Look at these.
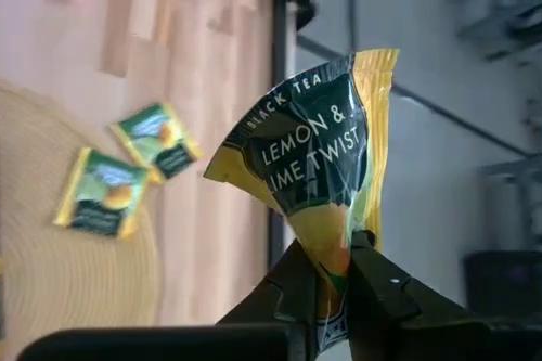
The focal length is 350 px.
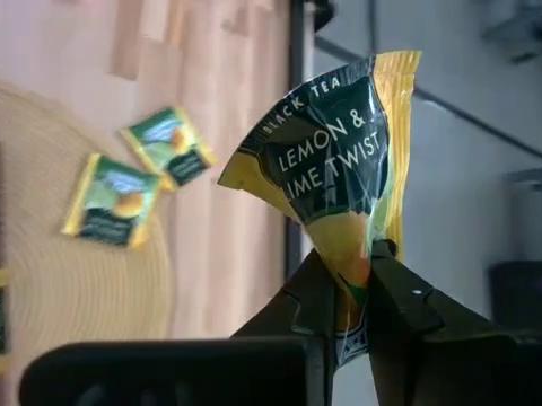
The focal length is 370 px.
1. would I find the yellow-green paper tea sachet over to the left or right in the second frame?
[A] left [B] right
A
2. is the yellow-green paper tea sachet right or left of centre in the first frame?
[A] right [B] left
B
